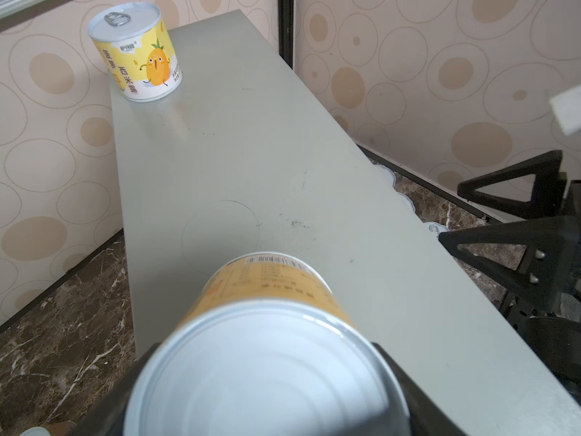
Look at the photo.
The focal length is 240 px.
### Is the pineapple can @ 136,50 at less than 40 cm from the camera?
yes

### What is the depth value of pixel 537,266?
roughly 20 cm

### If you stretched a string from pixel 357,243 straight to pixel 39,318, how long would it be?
roughly 68 cm

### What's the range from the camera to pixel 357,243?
roughly 18 cm

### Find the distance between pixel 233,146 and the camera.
roughly 23 cm

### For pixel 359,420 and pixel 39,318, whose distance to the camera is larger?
pixel 39,318

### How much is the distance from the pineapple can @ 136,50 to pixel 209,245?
roughly 20 cm

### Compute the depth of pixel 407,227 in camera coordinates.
roughly 18 cm

